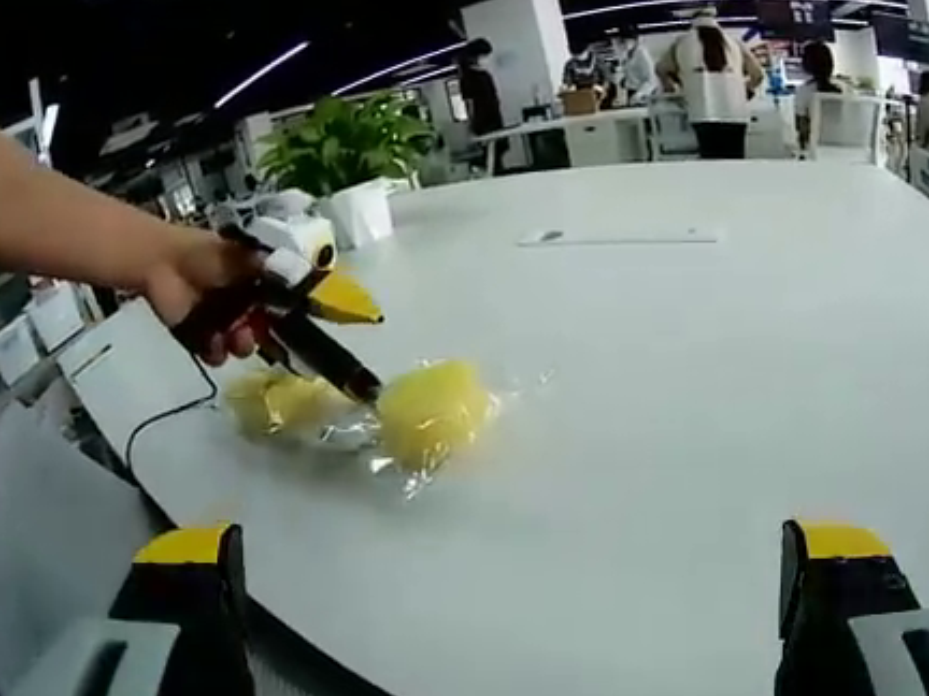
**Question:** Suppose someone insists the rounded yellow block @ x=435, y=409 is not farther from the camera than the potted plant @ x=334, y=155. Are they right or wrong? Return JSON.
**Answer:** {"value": "right"}

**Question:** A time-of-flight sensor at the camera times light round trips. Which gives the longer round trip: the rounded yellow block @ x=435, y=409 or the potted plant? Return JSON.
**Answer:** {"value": "the potted plant"}

